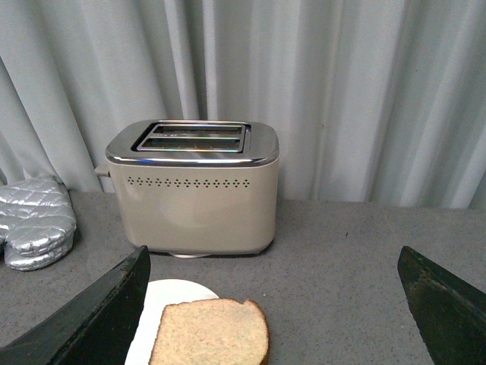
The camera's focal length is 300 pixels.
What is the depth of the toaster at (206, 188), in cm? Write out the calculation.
Real size: about 23.4 cm
Opposite edges: (113, 187), (276, 190)
Apparent size = sqrt((276 - 113)^2 + (190 - 187)^2) = 163 px
Depth = focal length * real size / apparent size = 300 * 23.4 / 163 = 43.1 cm
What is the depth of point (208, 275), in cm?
46.4
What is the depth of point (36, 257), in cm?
47.0
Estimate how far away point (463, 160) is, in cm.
59.0
